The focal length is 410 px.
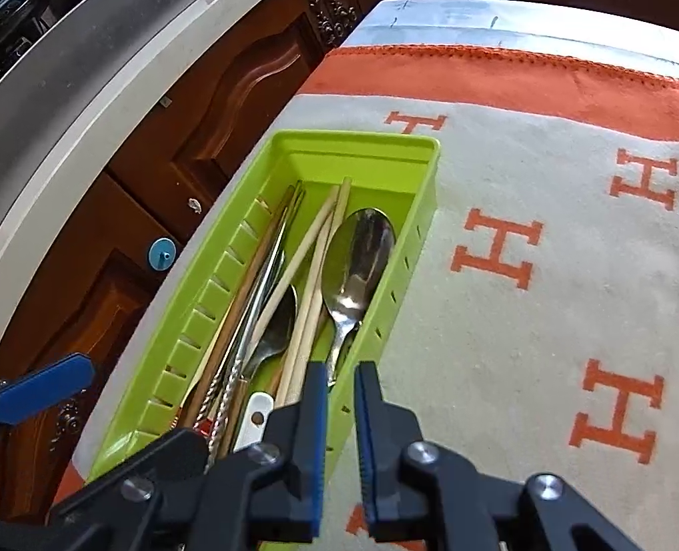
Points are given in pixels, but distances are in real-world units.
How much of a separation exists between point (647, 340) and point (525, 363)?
0.070 metres

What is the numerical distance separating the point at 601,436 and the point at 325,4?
0.627 m

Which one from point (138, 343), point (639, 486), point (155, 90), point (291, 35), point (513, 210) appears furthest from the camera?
point (291, 35)

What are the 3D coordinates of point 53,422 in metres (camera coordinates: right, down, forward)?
(-0.300, 0.156, 0.331)

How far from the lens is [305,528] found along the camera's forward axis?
0.221 feet

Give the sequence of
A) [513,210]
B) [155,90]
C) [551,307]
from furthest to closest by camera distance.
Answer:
[155,90]
[513,210]
[551,307]

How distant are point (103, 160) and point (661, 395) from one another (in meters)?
0.434

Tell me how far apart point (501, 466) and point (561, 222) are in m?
0.141

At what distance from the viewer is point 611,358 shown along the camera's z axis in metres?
0.169

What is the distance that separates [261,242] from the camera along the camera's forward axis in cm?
26.2

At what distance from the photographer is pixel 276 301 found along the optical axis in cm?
23.1

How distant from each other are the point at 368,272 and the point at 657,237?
176mm

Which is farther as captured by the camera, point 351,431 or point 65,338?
point 65,338

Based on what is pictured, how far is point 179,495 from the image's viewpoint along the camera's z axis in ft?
0.233

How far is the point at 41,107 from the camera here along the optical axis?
0.282 metres

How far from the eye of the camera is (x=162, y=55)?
32.3 centimetres

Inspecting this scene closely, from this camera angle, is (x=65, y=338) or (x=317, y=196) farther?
(x=65, y=338)

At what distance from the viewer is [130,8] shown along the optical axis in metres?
0.321

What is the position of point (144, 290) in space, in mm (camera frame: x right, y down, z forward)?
(-216, 18, 415)

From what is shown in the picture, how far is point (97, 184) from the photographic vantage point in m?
0.328

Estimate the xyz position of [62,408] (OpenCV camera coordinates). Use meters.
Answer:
(-0.290, 0.141, 0.339)

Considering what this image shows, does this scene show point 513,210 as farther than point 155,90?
No

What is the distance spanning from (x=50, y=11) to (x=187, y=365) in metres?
0.843
